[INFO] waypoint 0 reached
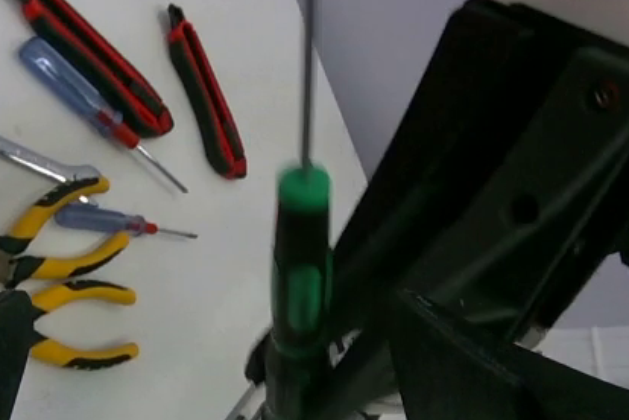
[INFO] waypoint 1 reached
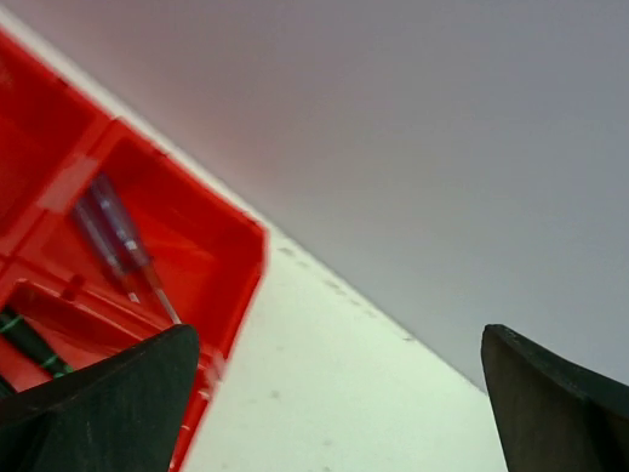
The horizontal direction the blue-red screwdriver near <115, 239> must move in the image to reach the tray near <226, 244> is right.
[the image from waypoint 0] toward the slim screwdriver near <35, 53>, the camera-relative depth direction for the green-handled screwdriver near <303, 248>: farther
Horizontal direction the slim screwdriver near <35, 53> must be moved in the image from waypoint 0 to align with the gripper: right.
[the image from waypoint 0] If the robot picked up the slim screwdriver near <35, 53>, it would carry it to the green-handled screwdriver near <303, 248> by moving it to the right in the frame.
